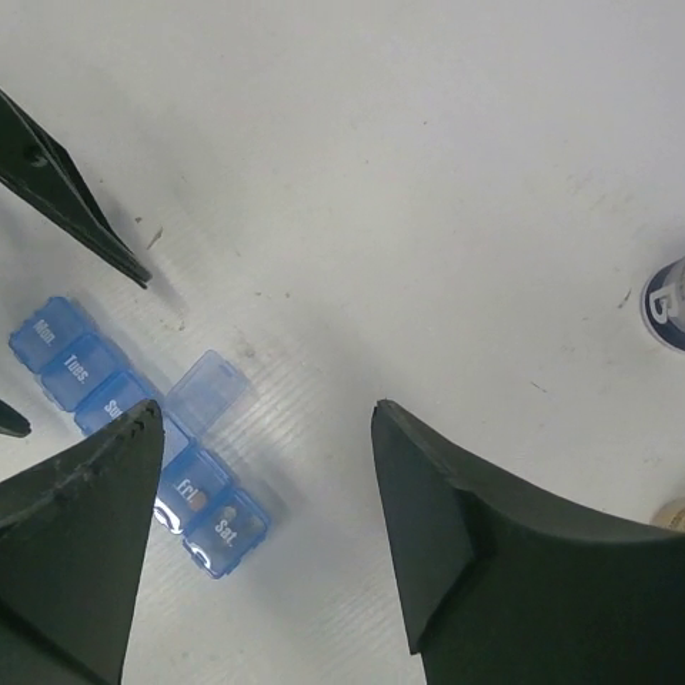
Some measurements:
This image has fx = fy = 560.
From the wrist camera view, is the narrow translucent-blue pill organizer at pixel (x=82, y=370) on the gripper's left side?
Yep.
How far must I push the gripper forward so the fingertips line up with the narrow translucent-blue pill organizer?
9.4 cm.
